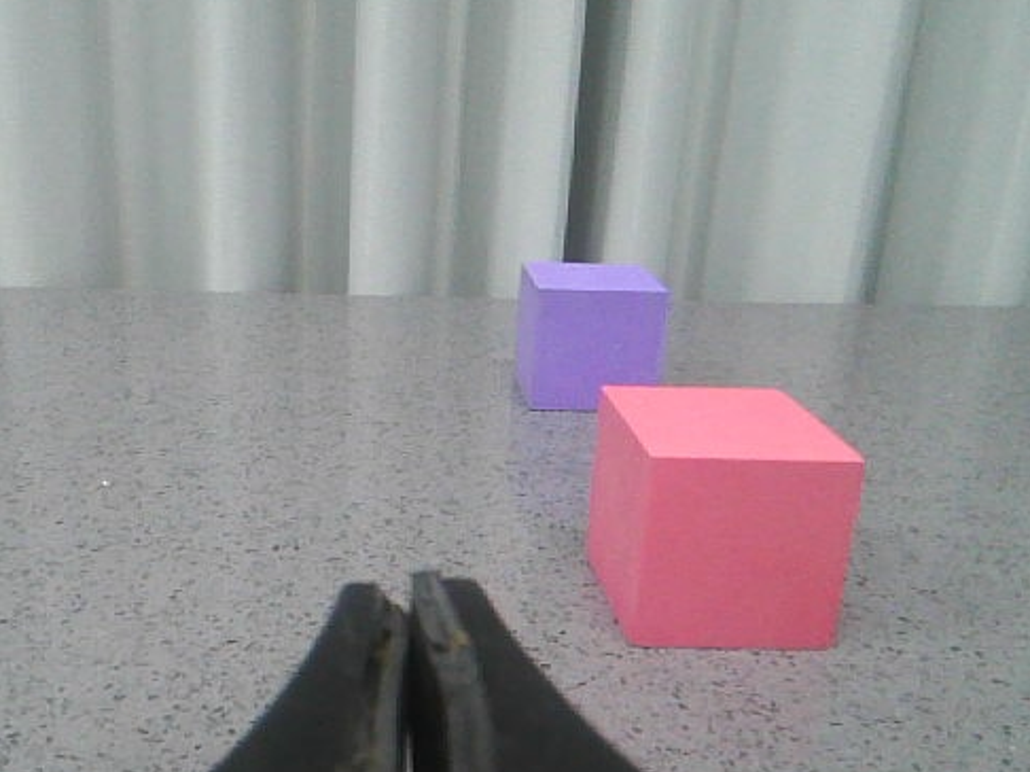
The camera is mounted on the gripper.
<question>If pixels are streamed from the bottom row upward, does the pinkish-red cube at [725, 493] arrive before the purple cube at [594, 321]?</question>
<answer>yes</answer>
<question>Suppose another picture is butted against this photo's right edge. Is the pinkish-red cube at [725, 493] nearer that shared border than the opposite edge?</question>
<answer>yes</answer>
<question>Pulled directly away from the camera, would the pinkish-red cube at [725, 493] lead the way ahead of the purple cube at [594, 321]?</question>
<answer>no</answer>
